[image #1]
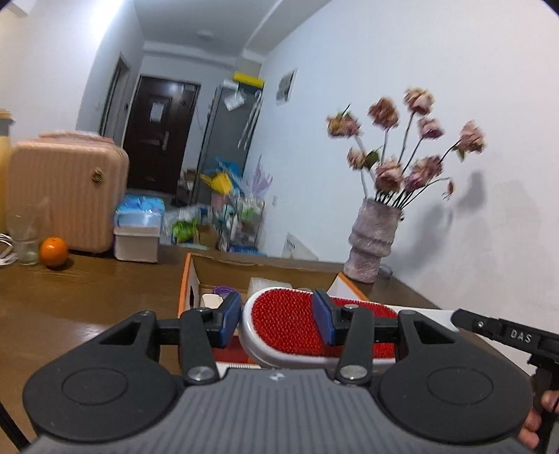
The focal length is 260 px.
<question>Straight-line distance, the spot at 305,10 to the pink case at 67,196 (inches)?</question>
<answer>101.9 inches.</answer>
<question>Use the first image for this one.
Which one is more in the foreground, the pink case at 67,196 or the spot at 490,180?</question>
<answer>The pink case at 67,196.</answer>
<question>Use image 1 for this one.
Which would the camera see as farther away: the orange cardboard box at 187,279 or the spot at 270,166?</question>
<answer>The spot at 270,166.</answer>
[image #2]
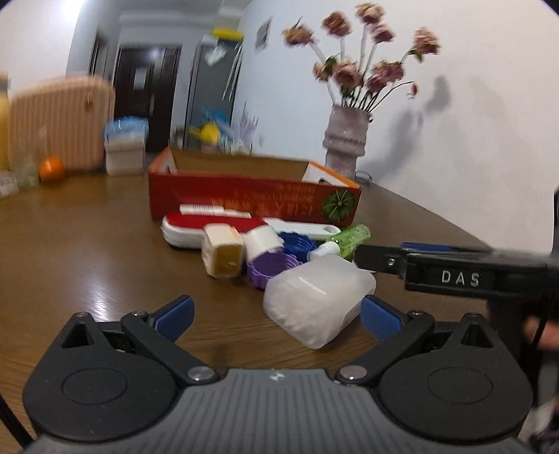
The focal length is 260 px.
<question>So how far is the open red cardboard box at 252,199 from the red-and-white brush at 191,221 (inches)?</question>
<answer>4.2 inches.</answer>
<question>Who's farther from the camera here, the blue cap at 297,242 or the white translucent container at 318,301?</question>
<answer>The blue cap.</answer>
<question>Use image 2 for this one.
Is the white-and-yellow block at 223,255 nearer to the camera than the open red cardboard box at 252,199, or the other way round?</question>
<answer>The white-and-yellow block.</answer>
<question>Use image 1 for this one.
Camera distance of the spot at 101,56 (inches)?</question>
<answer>71.8 inches.</answer>
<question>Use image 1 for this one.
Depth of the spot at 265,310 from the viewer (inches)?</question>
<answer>5.5 inches.</answer>
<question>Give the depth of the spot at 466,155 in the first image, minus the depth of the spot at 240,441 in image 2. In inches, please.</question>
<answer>23.6 inches.</answer>
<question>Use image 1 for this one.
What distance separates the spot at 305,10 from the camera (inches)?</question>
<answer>71.5 inches.</answer>
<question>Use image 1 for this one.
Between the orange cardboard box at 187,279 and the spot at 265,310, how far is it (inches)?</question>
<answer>11.2 inches.</answer>
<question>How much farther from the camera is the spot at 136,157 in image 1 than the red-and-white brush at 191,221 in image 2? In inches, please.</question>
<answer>148.5 inches.</answer>
